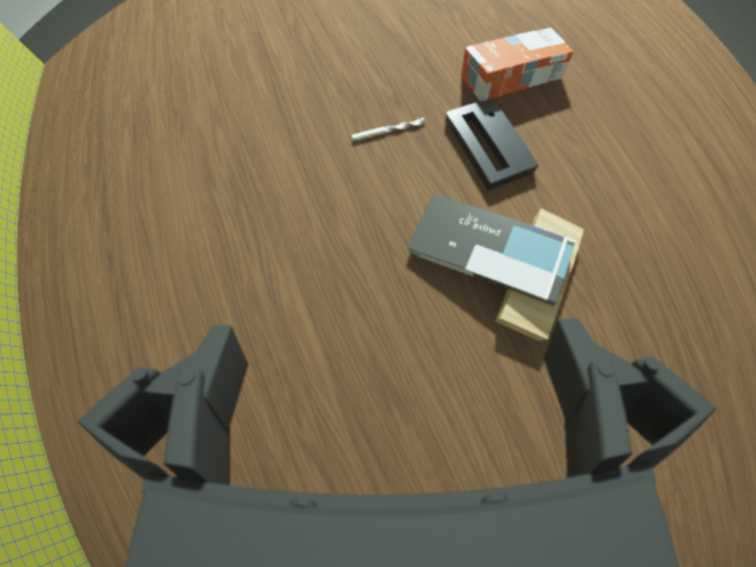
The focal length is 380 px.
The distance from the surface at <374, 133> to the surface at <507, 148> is 101 mm.
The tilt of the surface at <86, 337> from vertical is 90 deg.
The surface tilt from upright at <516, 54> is 90 deg.
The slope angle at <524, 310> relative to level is 0 deg.
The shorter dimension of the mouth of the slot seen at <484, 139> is 12 mm.
